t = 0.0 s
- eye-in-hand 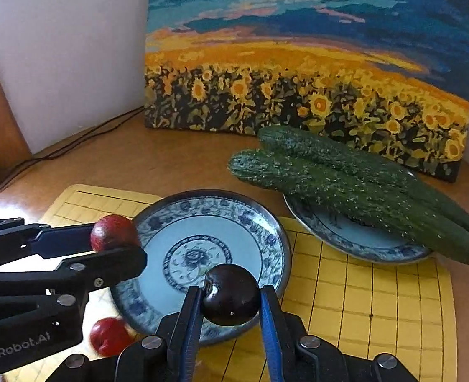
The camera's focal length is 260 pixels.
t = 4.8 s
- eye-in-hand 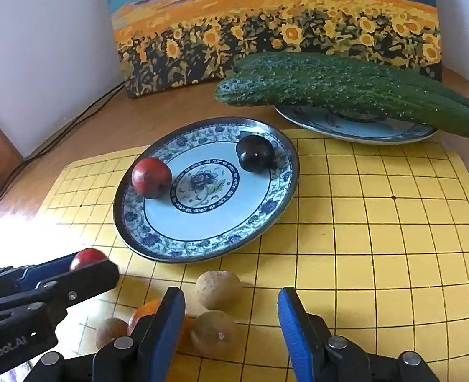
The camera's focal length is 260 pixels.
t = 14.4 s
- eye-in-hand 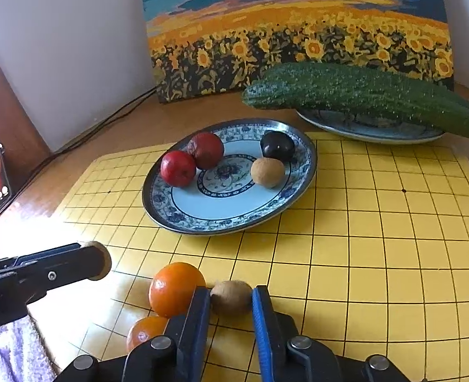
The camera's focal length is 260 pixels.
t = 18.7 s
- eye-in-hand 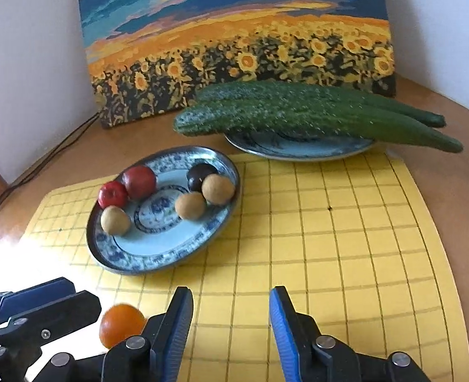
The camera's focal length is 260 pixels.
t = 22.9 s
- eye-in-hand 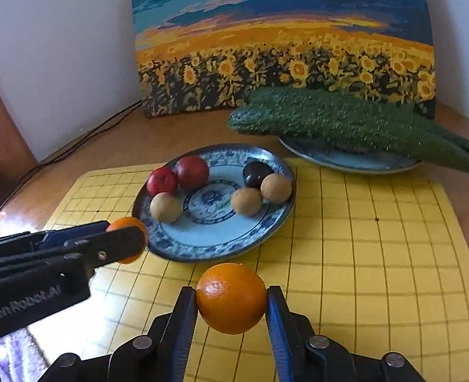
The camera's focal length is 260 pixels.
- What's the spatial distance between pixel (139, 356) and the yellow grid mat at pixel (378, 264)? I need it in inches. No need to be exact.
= 6
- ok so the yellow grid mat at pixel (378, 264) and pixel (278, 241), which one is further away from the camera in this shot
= pixel (278, 241)
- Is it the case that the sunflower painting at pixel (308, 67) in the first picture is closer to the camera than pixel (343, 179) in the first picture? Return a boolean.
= False
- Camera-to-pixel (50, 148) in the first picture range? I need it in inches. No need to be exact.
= 17
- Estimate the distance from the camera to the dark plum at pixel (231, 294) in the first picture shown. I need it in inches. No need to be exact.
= 4
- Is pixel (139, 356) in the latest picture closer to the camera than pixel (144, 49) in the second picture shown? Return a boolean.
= True
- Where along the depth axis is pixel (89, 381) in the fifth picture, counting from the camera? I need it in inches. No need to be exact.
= 2
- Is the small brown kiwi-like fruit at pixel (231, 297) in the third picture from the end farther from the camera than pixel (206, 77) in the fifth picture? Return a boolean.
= False
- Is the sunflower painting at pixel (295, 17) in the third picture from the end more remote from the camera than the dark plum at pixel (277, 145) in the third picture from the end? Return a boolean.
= True
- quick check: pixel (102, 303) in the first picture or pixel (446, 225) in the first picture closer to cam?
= pixel (446, 225) in the first picture
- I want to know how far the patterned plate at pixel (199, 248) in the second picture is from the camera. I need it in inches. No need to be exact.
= 6
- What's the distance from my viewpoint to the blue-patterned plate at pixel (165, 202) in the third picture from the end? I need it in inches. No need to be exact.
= 8
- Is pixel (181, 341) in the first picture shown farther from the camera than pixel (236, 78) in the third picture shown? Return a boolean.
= False
